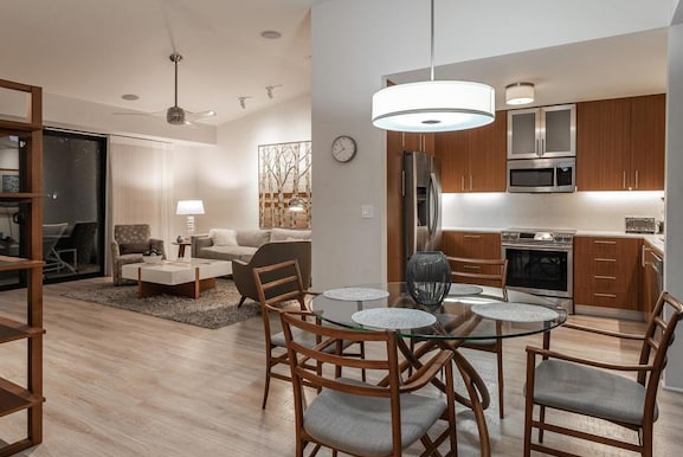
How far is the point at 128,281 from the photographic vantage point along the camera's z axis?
6.93 meters

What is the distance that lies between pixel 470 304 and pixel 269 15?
3.58m

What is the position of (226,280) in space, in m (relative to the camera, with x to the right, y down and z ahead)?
(-1.85, 0.83, 7.54)

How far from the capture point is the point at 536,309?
2.31m

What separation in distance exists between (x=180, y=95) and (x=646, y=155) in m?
6.16

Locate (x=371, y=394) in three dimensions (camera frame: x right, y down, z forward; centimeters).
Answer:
(10, 56, 159)

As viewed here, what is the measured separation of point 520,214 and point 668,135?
270 centimetres

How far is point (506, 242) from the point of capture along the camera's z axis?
5.36m

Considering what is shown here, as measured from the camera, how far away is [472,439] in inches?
97.6

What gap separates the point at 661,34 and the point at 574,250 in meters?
2.41

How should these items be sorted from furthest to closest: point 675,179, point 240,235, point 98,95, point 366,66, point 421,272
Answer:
point 240,235 → point 98,95 → point 366,66 → point 675,179 → point 421,272

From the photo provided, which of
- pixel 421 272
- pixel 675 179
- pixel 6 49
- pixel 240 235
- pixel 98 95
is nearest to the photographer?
pixel 421 272

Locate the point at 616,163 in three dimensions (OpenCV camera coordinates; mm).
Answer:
(2924, -688, 5077)

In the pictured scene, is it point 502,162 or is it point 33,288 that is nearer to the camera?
point 33,288

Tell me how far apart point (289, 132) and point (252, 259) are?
11.5 ft

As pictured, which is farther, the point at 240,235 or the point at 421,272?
the point at 240,235

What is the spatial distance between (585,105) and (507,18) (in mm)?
2149

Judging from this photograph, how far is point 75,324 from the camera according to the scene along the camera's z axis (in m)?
4.74

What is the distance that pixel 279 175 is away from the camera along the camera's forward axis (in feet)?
26.5

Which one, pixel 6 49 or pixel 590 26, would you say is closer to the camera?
pixel 590 26

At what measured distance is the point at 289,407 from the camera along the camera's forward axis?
2.87m

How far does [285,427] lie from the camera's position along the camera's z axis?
2.62 meters

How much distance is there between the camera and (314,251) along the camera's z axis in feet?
14.8
